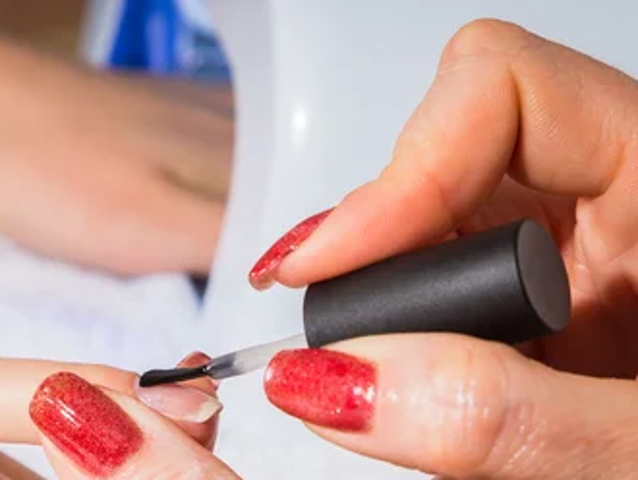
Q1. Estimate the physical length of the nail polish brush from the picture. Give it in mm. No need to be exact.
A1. Maybe 60mm.

